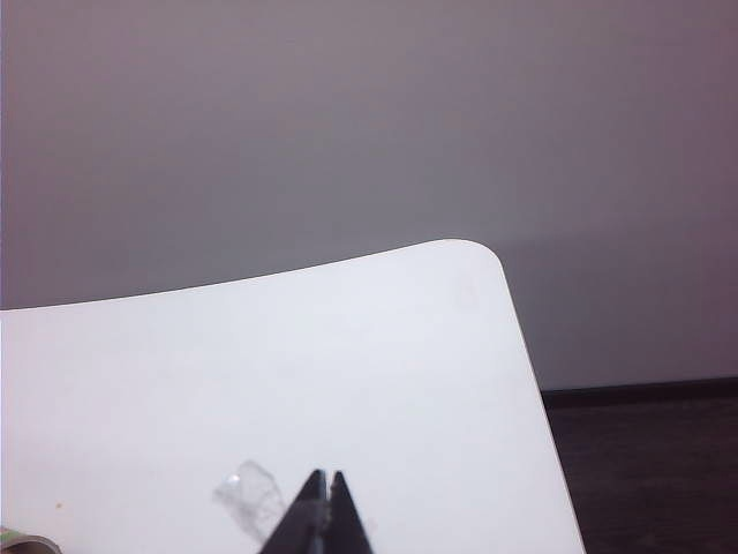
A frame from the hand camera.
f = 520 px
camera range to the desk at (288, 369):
395 mm
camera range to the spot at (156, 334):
452 mm
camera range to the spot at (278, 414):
362 mm
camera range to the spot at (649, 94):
708 mm
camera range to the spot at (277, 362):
402 mm
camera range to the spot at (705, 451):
1120 mm
